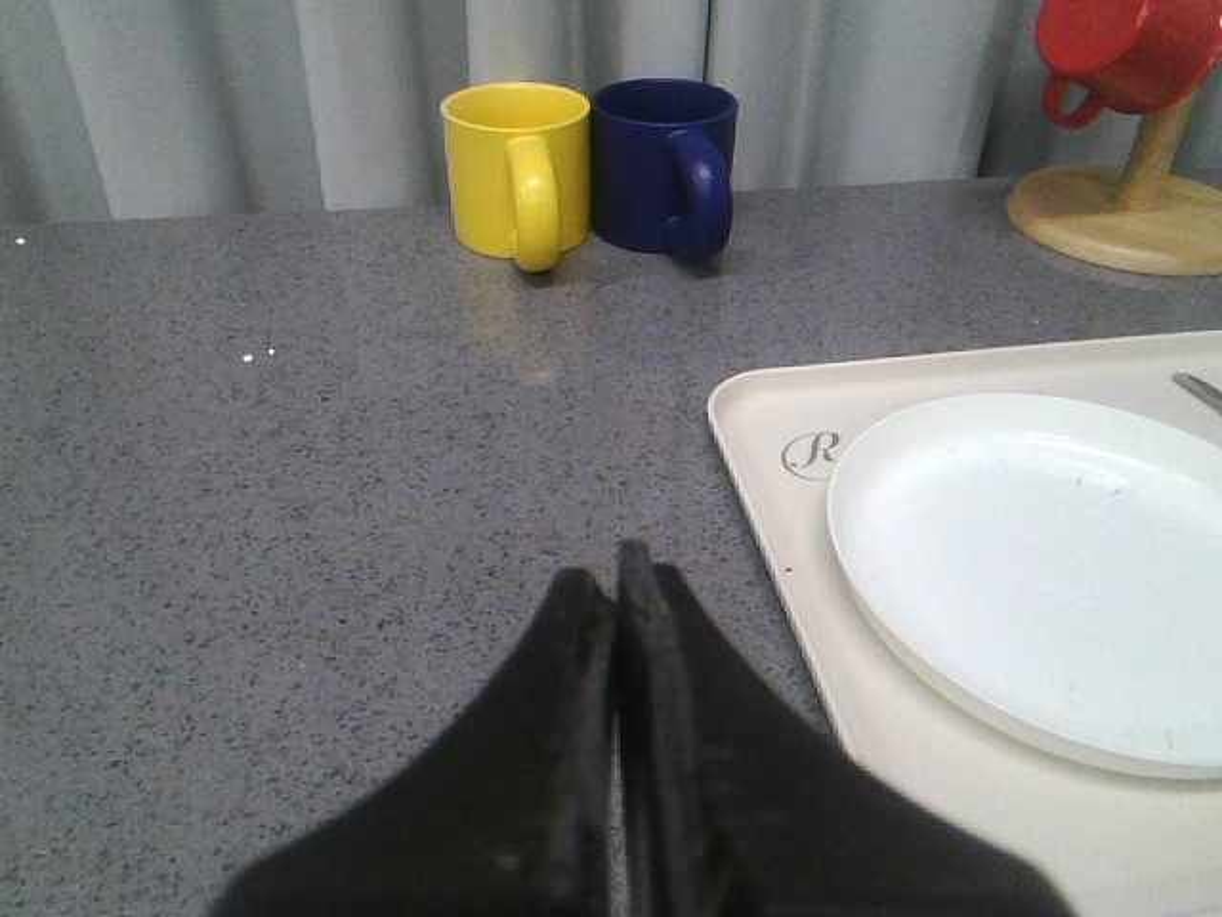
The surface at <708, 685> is 18.8 centimetres above the countertop.
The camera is 25.6 centimetres above the countertop.
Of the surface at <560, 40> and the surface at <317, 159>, the surface at <317, 159> is lower.
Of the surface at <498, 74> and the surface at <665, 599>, the surface at <665, 599> is higher.
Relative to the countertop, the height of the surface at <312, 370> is 0.0 centimetres.
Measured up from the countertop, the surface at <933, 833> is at 19.8 centimetres.
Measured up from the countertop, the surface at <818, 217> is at 0.0 centimetres.
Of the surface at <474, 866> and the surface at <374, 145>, the surface at <374, 145> is lower.
